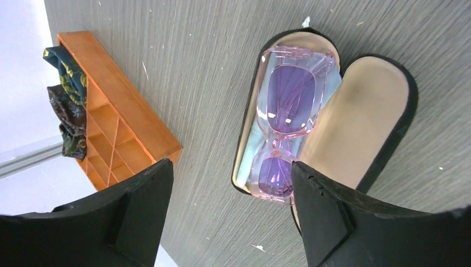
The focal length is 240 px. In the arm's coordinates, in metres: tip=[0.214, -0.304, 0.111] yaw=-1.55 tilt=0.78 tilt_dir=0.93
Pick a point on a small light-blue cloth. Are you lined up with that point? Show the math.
Small light-blue cloth: pixel (255, 141)
Spot straight below the gripper: (274, 135)
Gap right in the image ≈ -0.017 m
Gap up in the image ≈ -0.011 m
Image right, in the arm's axes = (cos(yaw), sin(yaw)) = (cos(-1.55), sin(-1.55)) = (0.021, -1.000)
Image up, in the arm's axes = (-sin(yaw), cos(yaw)) = (1.000, 0.021)
Move = gap right × image right + gap up × image up = -0.017 × (0.021, -1.000) + (-0.011) × (1.000, 0.021) = (-0.011, 0.017) m
Target = tip + move = (0.214, -0.304) + (-0.011, 0.017) = (0.203, -0.287) m
Length of the move = √((-0.011)² + 0.017²) = 0.02025 m
Lined up (within 0.02 m)? 0.02025 ≥ 0.02, so no
